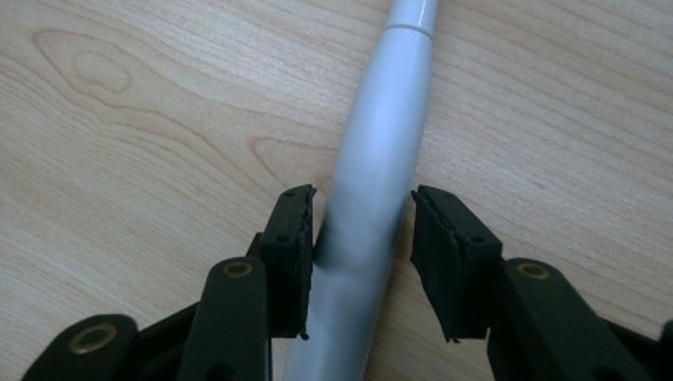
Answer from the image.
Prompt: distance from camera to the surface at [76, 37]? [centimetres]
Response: 13.1 centimeters

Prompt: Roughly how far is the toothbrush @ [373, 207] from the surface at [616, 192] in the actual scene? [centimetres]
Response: 8.8 centimeters

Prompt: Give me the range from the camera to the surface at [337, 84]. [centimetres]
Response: 12.2 centimeters

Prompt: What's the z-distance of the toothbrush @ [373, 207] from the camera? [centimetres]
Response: 8.5 centimeters

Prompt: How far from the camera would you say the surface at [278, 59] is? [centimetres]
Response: 12.4 centimeters

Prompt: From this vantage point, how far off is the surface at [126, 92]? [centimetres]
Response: 13.0 centimeters

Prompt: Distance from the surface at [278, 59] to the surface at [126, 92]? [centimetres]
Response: 6.0 centimeters

